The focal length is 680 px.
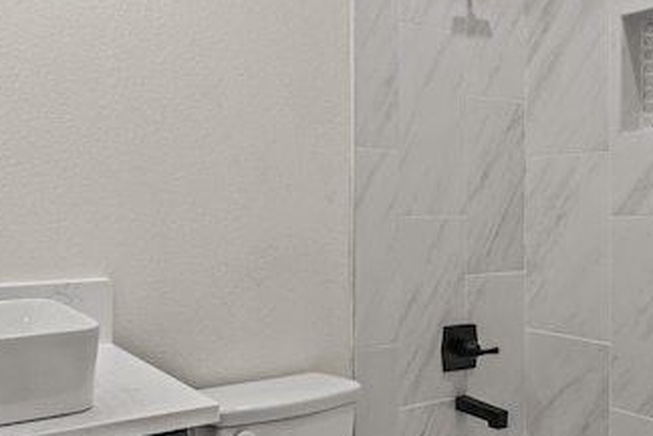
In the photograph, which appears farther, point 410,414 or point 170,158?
point 410,414

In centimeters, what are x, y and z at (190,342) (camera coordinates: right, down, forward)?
(-33, 30, 163)

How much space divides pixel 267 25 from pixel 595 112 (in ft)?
3.37

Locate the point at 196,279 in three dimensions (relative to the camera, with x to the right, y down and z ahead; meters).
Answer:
(-0.32, 0.15, 1.63)

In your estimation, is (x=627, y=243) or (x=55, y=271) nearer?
(x=55, y=271)

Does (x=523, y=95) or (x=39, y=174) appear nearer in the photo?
(x=39, y=174)

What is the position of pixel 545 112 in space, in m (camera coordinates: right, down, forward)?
(0.66, -0.33, 2.27)

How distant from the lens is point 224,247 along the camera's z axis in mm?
1676

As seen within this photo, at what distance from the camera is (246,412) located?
1.48 m

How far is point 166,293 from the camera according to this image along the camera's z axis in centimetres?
158

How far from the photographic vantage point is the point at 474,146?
2191 mm

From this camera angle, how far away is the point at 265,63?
1.74 metres

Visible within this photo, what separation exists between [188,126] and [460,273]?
39.3 inches

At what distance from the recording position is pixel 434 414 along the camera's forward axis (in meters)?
2.11

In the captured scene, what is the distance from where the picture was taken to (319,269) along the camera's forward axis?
6.11 feet

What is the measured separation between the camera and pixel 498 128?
88.6 inches

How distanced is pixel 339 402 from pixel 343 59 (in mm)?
908

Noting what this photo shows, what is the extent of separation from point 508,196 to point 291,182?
821 mm

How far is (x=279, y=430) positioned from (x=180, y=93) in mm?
814

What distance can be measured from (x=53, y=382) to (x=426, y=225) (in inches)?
51.7

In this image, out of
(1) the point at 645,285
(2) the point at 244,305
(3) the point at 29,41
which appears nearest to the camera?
(3) the point at 29,41

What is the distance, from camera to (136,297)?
1535 mm

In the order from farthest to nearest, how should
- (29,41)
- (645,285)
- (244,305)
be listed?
(645,285) > (244,305) > (29,41)
